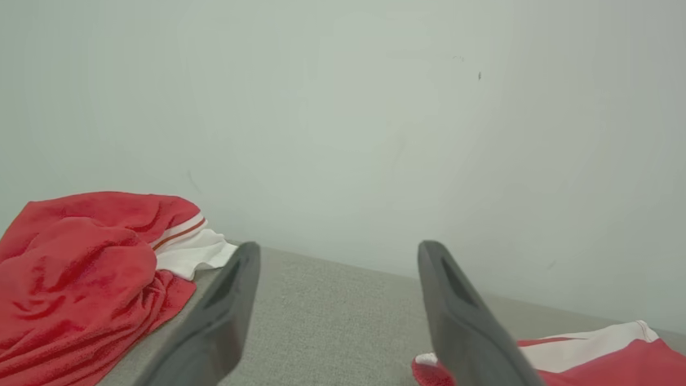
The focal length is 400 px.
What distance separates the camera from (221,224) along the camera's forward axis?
2.171 ft

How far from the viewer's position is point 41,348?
9.48 inches

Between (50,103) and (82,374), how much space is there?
57.9 cm

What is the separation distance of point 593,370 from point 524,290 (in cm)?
31.4

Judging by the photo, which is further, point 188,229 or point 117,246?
point 188,229

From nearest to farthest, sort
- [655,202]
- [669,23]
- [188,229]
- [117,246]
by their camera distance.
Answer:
[117,246], [188,229], [669,23], [655,202]

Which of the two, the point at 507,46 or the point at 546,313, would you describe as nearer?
the point at 546,313

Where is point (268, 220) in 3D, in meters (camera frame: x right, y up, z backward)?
(-0.121, -0.046, -0.649)

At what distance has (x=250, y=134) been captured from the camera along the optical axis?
62.1 centimetres

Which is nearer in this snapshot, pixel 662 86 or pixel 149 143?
pixel 662 86

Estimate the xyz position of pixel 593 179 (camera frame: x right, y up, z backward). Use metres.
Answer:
(0.354, 0.019, -0.568)

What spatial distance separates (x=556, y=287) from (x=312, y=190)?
1.352 ft

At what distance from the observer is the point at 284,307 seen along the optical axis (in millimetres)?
364

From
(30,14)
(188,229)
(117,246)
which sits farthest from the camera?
(30,14)

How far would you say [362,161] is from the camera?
606mm

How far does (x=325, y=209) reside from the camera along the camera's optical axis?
63.1 centimetres

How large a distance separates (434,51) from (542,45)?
13.6 centimetres

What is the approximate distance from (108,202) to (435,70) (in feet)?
1.430

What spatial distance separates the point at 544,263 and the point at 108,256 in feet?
1.916

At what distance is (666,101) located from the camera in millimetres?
530

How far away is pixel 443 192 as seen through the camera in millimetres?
600

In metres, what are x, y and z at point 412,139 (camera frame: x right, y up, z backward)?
(0.100, 0.076, -0.588)

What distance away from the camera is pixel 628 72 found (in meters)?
0.529
